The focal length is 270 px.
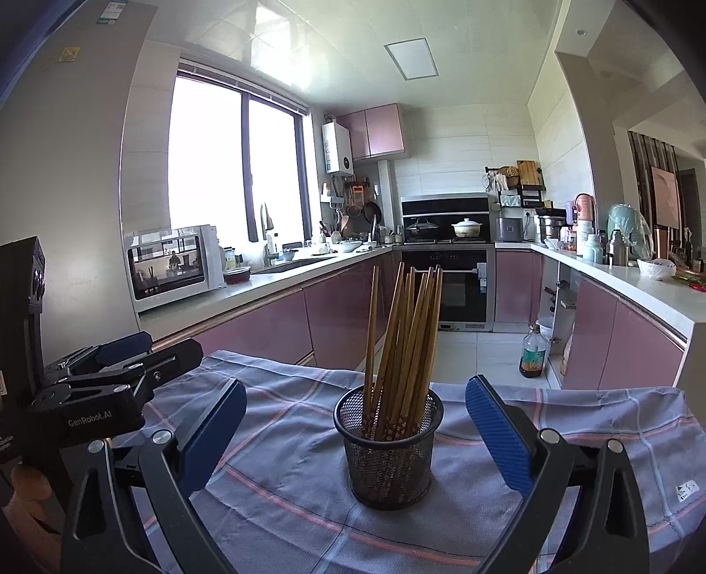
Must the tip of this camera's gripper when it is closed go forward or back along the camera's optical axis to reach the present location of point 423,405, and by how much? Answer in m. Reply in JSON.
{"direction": "forward", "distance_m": 0.090}

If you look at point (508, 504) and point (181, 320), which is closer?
point (508, 504)

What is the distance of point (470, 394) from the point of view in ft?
0.353

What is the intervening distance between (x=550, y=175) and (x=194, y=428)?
2.836 m

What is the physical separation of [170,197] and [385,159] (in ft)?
7.253

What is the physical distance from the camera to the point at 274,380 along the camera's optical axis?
43.7 cm

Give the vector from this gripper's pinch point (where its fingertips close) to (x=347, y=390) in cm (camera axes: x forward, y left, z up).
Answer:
(27.3, 1.1, -9.4)

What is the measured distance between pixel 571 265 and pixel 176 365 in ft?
4.901

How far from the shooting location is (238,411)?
98 mm

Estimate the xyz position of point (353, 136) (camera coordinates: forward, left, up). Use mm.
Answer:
(2482, 6, 1802)

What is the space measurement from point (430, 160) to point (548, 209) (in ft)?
4.687

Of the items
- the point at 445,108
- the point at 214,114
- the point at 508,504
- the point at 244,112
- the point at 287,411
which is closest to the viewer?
the point at 508,504

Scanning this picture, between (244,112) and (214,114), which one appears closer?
(214,114)

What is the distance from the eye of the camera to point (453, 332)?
92.41 inches

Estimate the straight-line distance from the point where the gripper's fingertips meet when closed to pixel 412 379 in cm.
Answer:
11.4

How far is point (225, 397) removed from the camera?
91 millimetres

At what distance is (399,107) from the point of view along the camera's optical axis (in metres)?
2.242

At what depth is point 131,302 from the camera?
43.4 centimetres

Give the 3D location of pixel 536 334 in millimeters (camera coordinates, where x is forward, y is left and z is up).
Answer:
(1429, -1152, -185)

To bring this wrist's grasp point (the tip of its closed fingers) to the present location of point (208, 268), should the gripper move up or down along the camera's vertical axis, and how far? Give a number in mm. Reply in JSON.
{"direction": "up", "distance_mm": 170}

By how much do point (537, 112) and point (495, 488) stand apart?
2965mm

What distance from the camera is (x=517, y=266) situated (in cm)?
196.2

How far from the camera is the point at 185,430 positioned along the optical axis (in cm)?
7.1

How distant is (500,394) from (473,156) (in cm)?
280.1

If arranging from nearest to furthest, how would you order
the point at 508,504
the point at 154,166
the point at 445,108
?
the point at 508,504 → the point at 154,166 → the point at 445,108

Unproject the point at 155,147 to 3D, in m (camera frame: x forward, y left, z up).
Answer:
(0.887, 0.970, 0.773)

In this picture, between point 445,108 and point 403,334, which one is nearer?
point 403,334
